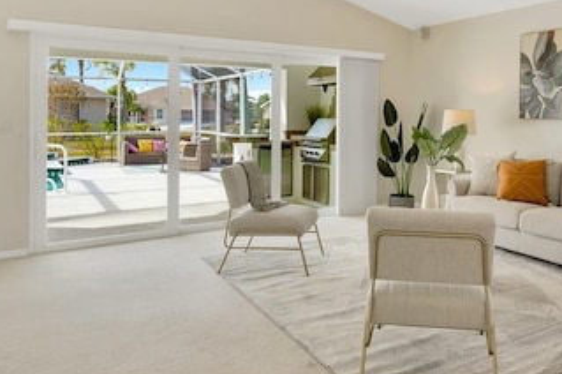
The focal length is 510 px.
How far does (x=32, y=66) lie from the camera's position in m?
5.37

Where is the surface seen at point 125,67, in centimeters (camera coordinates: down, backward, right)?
(-133, -587, -164)

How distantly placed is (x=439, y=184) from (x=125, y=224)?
4003mm

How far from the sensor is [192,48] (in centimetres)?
599

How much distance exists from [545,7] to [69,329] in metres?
5.33

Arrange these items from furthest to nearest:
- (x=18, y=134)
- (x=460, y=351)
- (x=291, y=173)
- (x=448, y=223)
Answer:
(x=291, y=173)
(x=18, y=134)
(x=460, y=351)
(x=448, y=223)

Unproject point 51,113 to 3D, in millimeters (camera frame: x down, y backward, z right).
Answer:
(-779, -5621, -2245)

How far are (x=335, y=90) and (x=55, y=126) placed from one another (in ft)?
11.1

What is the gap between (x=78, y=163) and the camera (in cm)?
594

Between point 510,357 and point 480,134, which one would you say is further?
point 480,134

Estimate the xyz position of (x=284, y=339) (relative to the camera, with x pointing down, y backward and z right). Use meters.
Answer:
(0.92, -3.37, 0.05)

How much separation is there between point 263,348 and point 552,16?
14.9 ft

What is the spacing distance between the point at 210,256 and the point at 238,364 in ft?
7.32

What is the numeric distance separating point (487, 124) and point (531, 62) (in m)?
1.01

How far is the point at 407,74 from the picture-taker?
732 centimetres

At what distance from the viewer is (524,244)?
461 cm

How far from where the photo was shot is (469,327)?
8.18ft

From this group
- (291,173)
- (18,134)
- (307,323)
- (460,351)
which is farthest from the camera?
(291,173)

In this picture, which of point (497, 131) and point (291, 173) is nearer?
point (497, 131)

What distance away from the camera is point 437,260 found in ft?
8.34

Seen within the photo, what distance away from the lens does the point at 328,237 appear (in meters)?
5.83

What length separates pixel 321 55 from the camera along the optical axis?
264 inches

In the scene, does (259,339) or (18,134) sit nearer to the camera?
(259,339)
